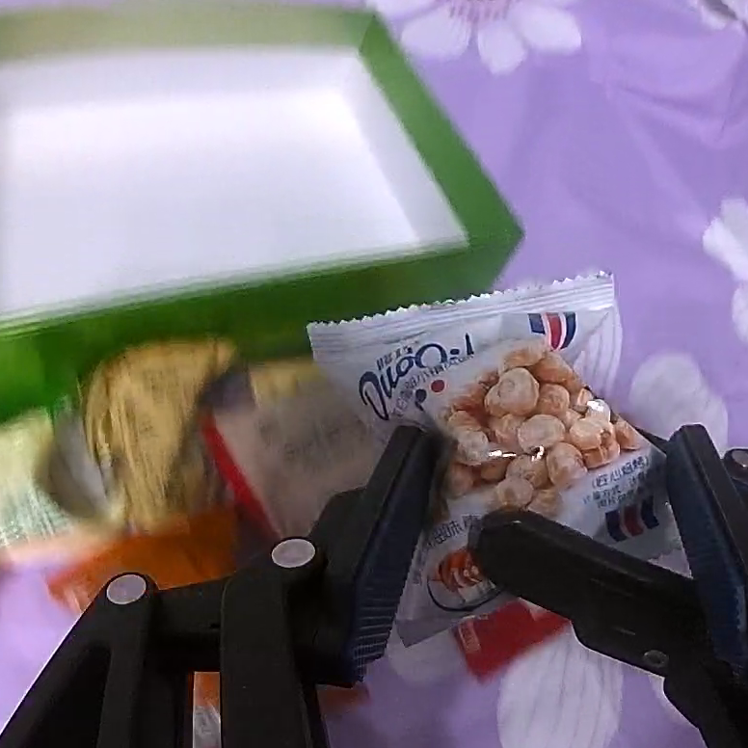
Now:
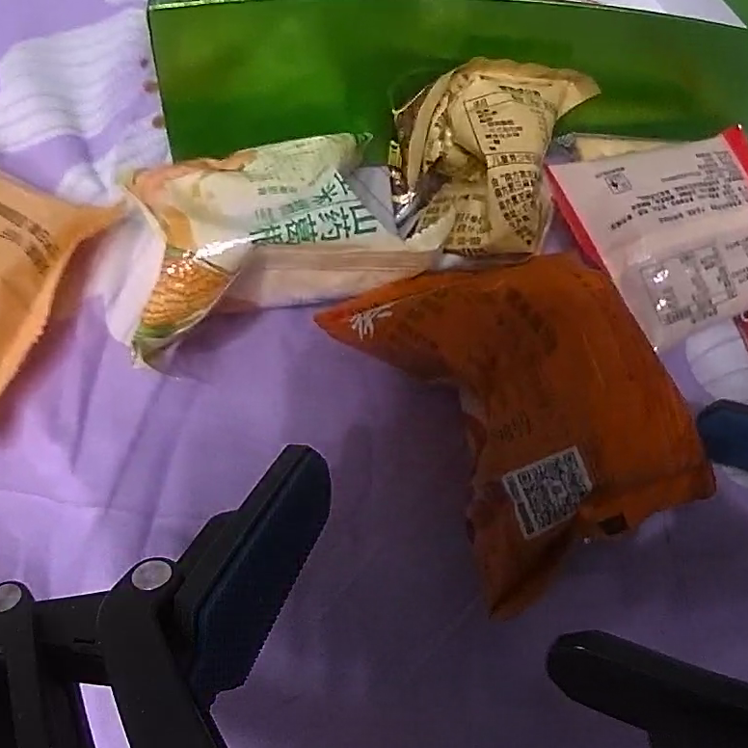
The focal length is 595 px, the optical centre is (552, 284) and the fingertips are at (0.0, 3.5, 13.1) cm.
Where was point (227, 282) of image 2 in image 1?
out of view
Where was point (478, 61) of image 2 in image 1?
[127, 351]
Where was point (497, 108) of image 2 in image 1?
[139, 407]
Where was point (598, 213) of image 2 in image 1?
[254, 468]
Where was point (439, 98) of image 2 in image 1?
[101, 391]
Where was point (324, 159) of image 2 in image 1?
[25, 461]
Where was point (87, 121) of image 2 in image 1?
out of view
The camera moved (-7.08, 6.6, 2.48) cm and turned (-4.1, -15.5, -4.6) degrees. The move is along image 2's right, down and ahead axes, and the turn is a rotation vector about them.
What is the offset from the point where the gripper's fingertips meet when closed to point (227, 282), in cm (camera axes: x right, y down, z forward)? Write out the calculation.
Match in image 1: out of view, so can't triangulate
Depth ~ 12.5 cm
Right of the camera ~ -7.7 cm
Down from the camera ~ 0.0 cm
From the fingertips = (right, down, depth) - fingertips = (-7.7, 0.0, 12.5) - (0.0, 3.5, 13.1) = (-7.7, -3.5, -0.6) cm
Would the fingertips close on that exact spot? no
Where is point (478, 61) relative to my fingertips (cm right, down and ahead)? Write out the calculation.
Match in image 1: (127, 351)
Lens distortion: too large to triangulate
Depth ~ 16.4 cm
Right of the camera ~ -2.2 cm
Down from the camera ~ -6.5 cm
From the fingertips = (right, down, depth) - fingertips = (-2.2, -6.5, 16.4) - (0.0, 3.5, 13.1) = (-2.2, -10.0, 3.3) cm
Would the fingertips close on that exact spot? no
